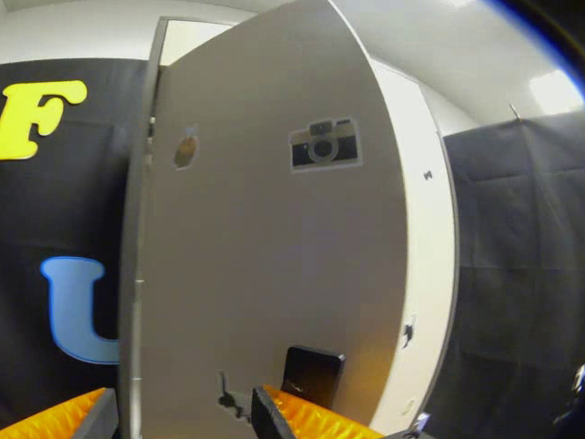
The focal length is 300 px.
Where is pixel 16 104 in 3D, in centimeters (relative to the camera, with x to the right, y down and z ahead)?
(-70.4, -42.4, 48.0)

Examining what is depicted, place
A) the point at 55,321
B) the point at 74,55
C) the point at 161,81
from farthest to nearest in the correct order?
1. the point at 74,55
2. the point at 55,321
3. the point at 161,81

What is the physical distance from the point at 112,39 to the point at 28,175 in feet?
2.138

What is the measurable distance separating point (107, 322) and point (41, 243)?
0.894ft

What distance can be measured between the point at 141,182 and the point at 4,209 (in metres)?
0.530

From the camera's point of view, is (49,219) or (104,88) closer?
(49,219)

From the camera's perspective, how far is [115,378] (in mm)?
502

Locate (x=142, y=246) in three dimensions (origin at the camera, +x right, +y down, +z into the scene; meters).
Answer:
(-0.150, 0.029, 0.263)

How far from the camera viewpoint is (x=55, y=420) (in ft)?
0.194

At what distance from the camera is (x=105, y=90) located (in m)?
0.637

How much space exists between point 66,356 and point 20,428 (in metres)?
0.642

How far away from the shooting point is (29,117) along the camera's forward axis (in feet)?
1.642

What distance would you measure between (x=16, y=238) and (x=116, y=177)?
12.07 inches

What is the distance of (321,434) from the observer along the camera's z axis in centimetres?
8.5

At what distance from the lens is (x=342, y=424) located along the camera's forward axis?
94 millimetres

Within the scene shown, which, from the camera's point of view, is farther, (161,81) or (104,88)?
(104,88)

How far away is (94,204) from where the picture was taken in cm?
56.2

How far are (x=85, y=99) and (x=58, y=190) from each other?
1.066ft

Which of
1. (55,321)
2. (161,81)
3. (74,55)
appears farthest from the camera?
(74,55)

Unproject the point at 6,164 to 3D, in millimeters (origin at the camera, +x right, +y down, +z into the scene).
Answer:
(-675, -196, 450)

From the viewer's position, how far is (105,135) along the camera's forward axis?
0.610m

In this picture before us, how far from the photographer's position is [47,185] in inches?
19.94
